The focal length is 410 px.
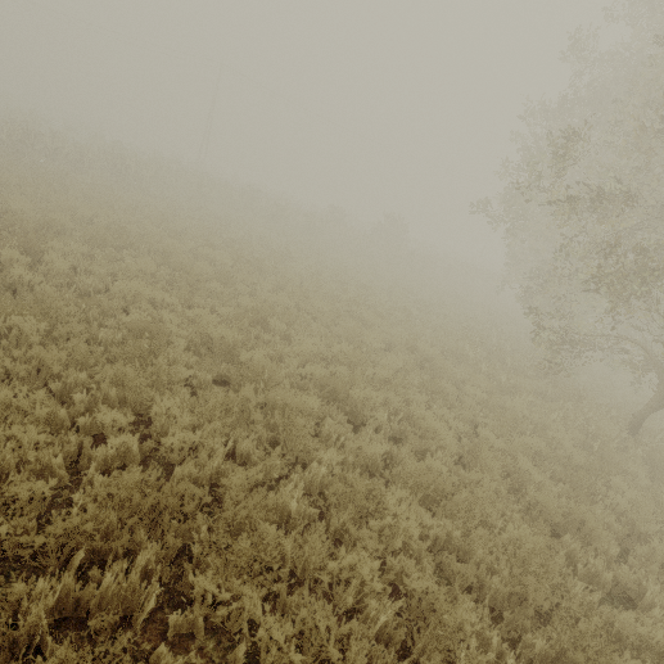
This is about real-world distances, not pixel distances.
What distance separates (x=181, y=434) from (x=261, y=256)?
40.5 ft

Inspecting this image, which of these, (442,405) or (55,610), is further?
(442,405)

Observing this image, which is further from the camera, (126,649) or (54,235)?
(54,235)

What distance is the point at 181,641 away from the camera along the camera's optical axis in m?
3.60

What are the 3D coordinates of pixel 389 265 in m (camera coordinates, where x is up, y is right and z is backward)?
(4.37, 3.74, -26.14)

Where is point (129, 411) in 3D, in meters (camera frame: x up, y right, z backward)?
(-1.01, -2.63, -5.51)

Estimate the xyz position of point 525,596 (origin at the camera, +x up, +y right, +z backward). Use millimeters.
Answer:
(-2909, 2154, -4740)

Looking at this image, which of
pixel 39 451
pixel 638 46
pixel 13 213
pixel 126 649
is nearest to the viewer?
pixel 126 649

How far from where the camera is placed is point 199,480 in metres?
4.95

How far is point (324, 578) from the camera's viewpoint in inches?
165

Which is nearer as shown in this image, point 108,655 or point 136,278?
point 108,655

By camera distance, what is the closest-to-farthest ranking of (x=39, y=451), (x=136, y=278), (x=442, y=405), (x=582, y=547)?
(x=39, y=451)
(x=582, y=547)
(x=442, y=405)
(x=136, y=278)

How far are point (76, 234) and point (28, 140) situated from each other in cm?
1327

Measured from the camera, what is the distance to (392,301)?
55.7 ft

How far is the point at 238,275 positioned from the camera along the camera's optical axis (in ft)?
39.1

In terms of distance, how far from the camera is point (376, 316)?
1358cm

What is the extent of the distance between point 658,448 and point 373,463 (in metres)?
8.04

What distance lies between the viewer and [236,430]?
593 cm

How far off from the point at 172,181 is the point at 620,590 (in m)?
26.9

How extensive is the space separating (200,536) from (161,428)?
1.97 m

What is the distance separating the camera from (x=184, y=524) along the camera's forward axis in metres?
4.21

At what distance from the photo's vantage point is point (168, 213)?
56.6 feet
